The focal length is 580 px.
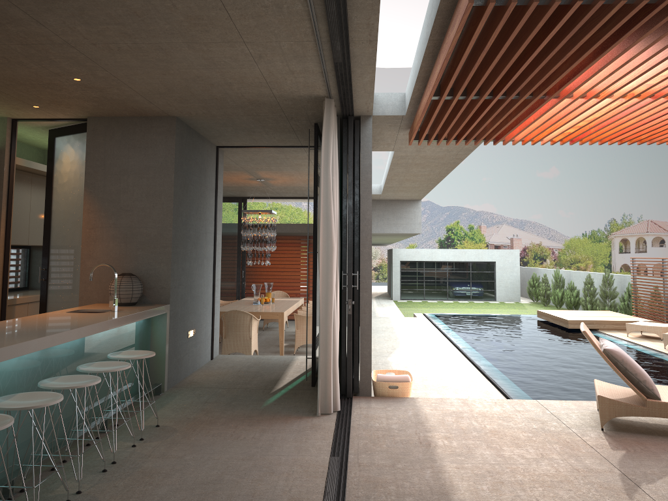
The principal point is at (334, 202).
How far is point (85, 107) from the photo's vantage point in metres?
6.02

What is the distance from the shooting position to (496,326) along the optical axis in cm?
1448

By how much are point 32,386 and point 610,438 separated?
4405 mm

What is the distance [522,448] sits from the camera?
4411 millimetres

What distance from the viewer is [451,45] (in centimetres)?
362

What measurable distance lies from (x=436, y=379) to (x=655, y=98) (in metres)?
4.96

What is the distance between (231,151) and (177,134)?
2087 mm

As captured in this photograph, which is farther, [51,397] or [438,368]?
[438,368]

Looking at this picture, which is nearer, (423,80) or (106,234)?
(423,80)

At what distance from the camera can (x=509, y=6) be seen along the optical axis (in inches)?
120

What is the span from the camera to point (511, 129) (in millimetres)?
6023

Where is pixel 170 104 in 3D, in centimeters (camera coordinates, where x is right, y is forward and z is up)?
(-166, 586, 99)

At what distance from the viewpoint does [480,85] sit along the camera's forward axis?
446 cm

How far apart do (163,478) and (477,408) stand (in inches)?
122

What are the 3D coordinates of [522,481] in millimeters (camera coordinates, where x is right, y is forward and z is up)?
(1235, 3770, -1825)

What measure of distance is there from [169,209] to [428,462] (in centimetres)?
373

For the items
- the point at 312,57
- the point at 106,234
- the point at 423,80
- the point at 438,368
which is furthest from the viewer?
the point at 438,368

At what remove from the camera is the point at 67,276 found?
21.8ft

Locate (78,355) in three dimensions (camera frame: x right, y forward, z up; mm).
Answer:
(-2008, 4532, -1209)

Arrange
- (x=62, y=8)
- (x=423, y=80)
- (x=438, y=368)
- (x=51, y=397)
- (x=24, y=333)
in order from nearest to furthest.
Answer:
(x=51, y=397)
(x=62, y=8)
(x=24, y=333)
(x=423, y=80)
(x=438, y=368)

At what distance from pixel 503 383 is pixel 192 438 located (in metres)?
4.97

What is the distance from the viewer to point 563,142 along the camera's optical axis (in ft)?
22.0
